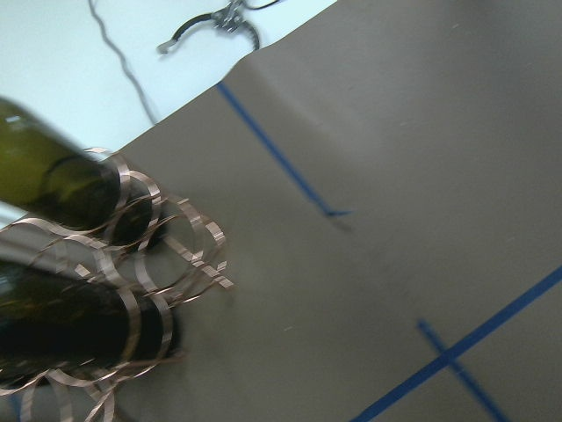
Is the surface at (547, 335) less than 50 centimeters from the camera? yep
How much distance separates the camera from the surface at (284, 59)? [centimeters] 49.1 centimeters
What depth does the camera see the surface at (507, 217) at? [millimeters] 392 millimeters
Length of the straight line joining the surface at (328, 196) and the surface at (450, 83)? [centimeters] 18.6 centimeters
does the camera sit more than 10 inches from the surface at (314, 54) yep
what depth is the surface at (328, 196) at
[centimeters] 42.7 centimeters
